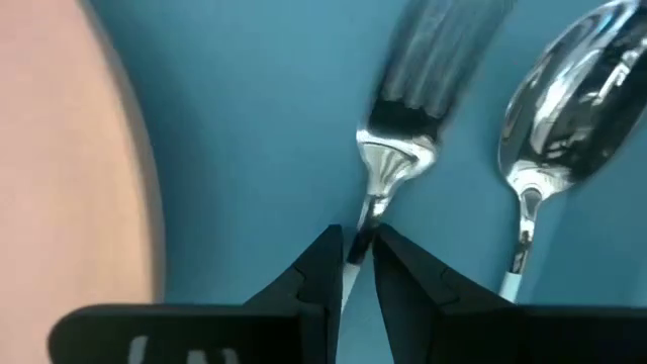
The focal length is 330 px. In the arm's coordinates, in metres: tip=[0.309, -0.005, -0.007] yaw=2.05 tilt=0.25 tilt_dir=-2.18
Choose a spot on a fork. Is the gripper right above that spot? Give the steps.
Fork: at (405, 111)
Going straight down, the gripper lands at: (358, 241)
Gap right in the picture ≈ 0.013 m
Gap up in the picture ≈ 0.040 m
Picture right, in the arm's axes = (cos(yaw), sin(yaw)) = (cos(2.05), sin(2.05)) = (-0.461, 0.887)
Picture up, in the arm's axes = (-sin(yaw), cos(yaw)) = (-0.887, -0.461)
Move = gap right * picture right + gap up * picture up = 0.013 * (-0.461, 0.887) + 0.040 * (-0.887, -0.461) = (-0.041, -0.007) m
Target = tip + move = (0.309, -0.005) + (-0.041, -0.007) = (0.268, -0.012) m
Length of the move = sqrt((-0.041)^2 + (-0.007)^2) = 0.042 m
Lined up (within 0.02 m)? 0.042 >= 0.02, so no
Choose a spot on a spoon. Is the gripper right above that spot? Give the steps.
Spoon: at (561, 96)
Going straight down, the gripper lands at: (358, 241)
Gap right in the picture ≈ 0.053 m
Gap up in the picture ≈ 0.044 m
Picture right, in the arm's axes = (cos(yaw), sin(yaw)) = (cos(2.05), sin(2.05)) = (-0.461, 0.887)
Picture up, in the arm's axes = (-sin(yaw), cos(yaw)) = (-0.887, -0.461)
Move = gap right * picture right + gap up * picture up = 0.053 * (-0.461, 0.887) + 0.044 * (-0.887, -0.461) = (-0.063, 0.027) m
Target = tip + move = (0.309, -0.005) + (-0.063, 0.027) = (0.246, 0.022) m
Length of the move = sqrt((-0.063)^2 + 0.027^2) = 0.069 m
Lined up (within 0.02 m)? 0.069 >= 0.02, so no
